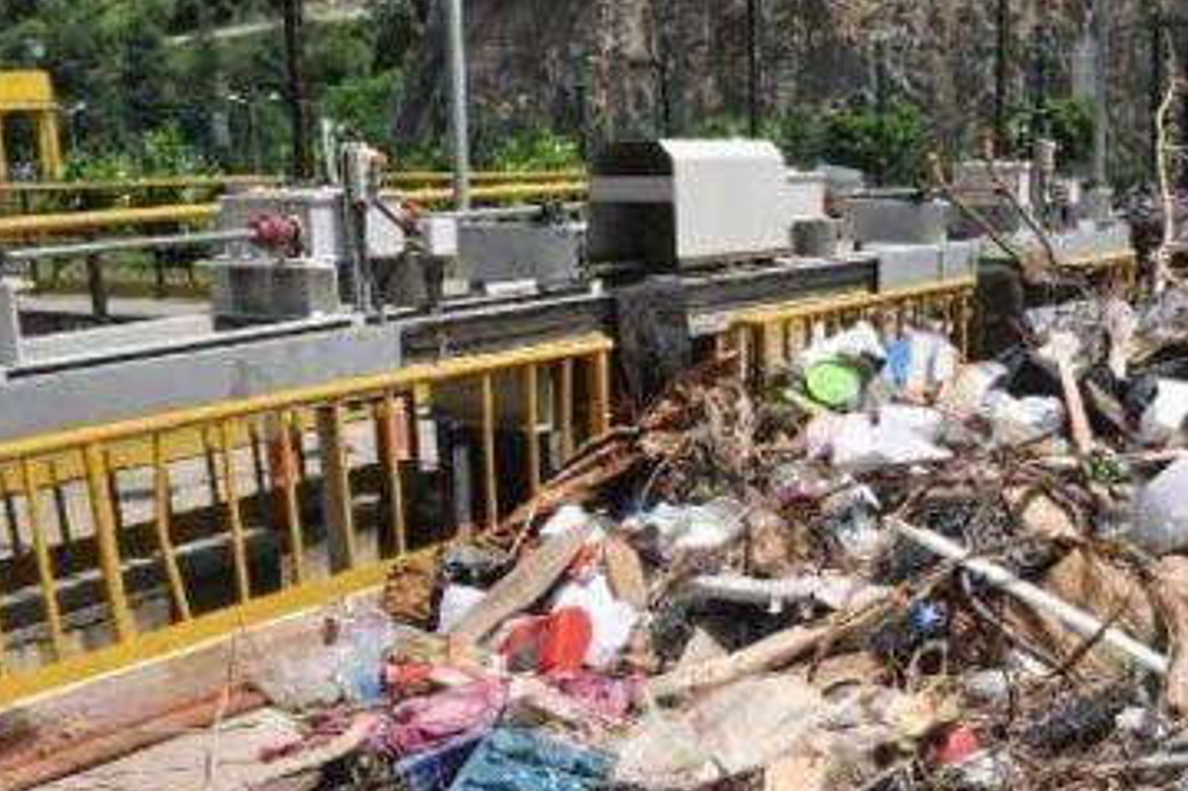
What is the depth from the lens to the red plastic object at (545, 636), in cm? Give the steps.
Edges: (499, 644), (591, 644)
Actual size across the line of sight ≈ 38.6 cm
Size in the image = 591 - 499 = 92 px
Focal length ≈ 1720 px
Distance = focal length × actual size / size in the image = 1720 × 38.6 / 92 = 721.7 cm
